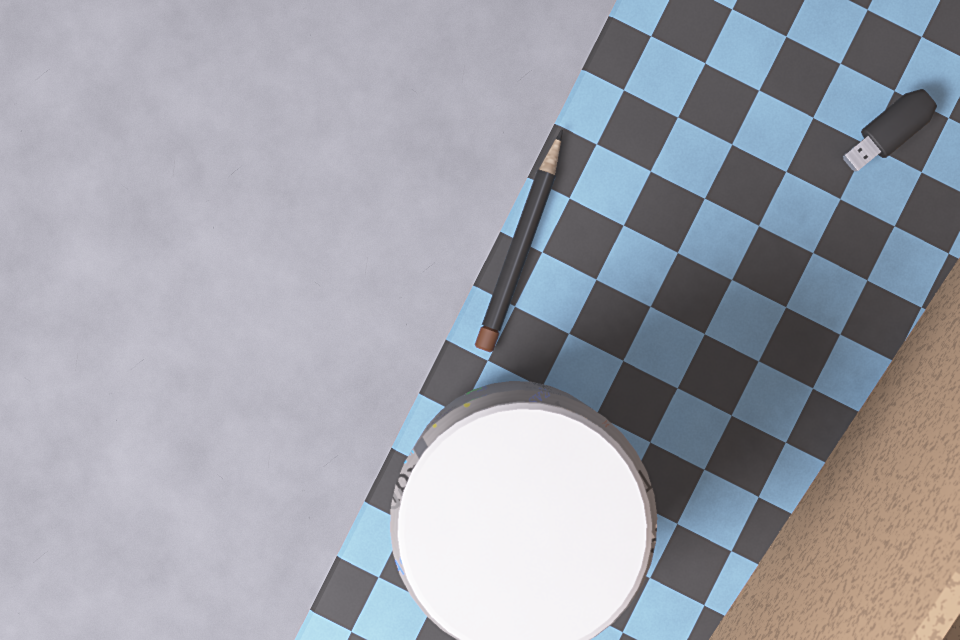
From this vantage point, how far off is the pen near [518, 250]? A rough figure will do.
68 cm
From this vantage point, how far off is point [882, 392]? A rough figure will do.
67 cm
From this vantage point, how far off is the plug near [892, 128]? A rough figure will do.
68 cm
